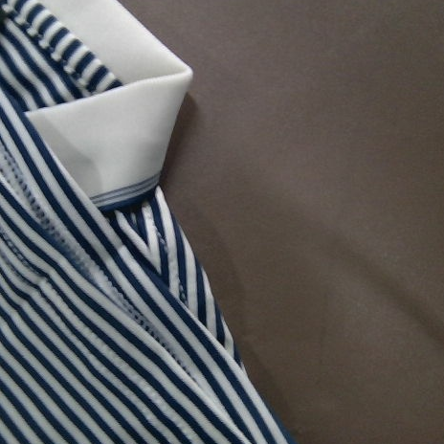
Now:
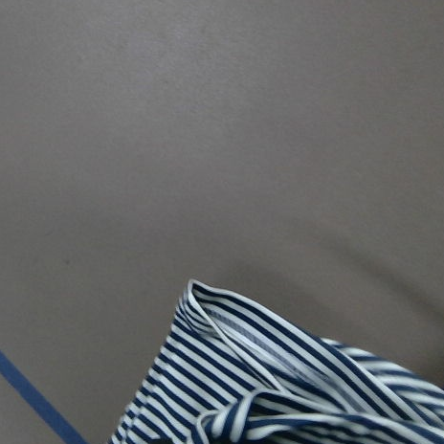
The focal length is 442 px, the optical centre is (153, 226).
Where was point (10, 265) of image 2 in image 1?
out of view
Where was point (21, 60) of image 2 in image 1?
out of view
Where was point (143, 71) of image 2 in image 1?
out of view
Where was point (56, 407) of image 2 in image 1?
out of view
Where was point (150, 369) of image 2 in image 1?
out of view
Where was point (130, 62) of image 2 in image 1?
out of view
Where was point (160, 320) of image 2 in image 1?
out of view
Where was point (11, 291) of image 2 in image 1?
out of view
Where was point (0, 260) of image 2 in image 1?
out of view
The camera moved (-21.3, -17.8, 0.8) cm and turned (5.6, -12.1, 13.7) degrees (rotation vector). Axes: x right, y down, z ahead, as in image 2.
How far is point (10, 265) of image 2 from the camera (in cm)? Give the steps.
In image 1: out of view, so can't triangulate
Estimated depth ≈ 26.6 cm
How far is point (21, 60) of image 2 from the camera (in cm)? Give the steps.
In image 1: out of view, so can't triangulate
Estimated depth ≈ 28.0 cm
